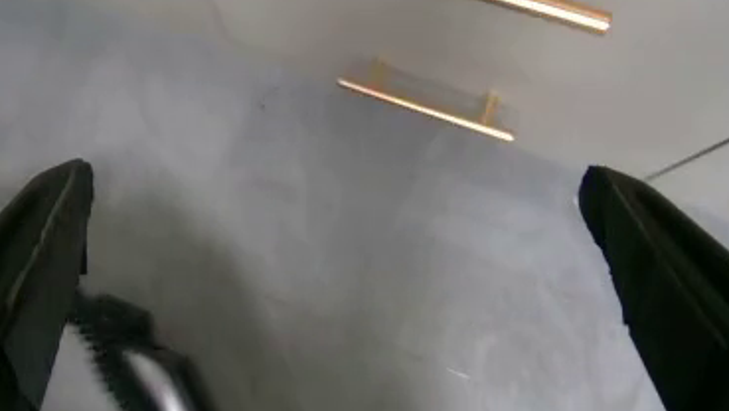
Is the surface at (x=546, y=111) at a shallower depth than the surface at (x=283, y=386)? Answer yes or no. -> yes
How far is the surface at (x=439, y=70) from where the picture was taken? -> The camera is separated from the surface at (x=439, y=70) by 528 millimeters.
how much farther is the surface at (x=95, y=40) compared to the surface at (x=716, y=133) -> The depth gap between the surface at (x=716, y=133) and the farther surface at (x=95, y=40) is 305 millimeters.
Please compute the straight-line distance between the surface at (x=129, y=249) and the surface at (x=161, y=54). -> The distance separating the surface at (x=129, y=249) and the surface at (x=161, y=54) is roughly 245 millimeters.
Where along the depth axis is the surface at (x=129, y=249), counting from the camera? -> In this image, the depth of the surface at (x=129, y=249) is roughly 744 millimeters.
